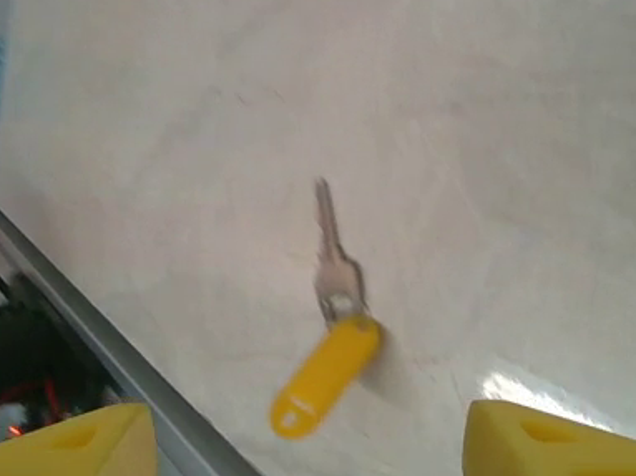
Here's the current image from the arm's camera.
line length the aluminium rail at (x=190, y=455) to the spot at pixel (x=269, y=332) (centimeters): 8.4
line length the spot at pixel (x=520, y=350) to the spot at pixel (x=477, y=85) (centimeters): 7.7
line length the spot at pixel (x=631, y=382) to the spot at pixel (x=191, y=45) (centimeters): 25.6
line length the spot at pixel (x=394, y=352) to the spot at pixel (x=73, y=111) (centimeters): 34.0
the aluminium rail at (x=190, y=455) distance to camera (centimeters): 31.0
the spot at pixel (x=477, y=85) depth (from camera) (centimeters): 19.3
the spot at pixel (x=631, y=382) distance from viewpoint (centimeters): 15.9
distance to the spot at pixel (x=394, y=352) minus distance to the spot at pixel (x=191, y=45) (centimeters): -11.0
